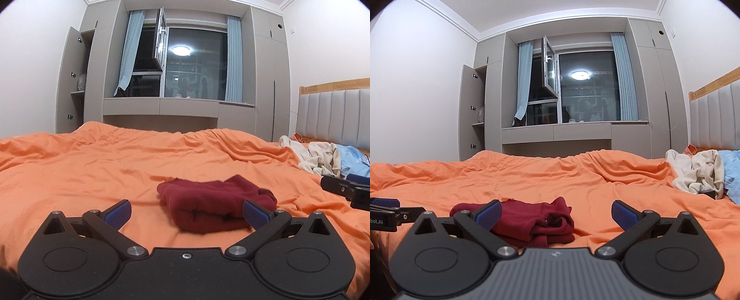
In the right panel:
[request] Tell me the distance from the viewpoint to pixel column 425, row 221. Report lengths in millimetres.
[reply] approx. 67 mm
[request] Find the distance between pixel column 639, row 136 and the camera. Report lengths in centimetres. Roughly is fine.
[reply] approx. 179 cm
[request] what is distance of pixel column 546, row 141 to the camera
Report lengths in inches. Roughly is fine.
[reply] approx. 80 in
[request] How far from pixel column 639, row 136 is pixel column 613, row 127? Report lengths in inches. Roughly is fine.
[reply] approx. 13 in
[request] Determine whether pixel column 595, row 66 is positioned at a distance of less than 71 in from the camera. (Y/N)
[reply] N
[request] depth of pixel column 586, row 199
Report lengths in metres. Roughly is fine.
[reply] approx. 0.60 m
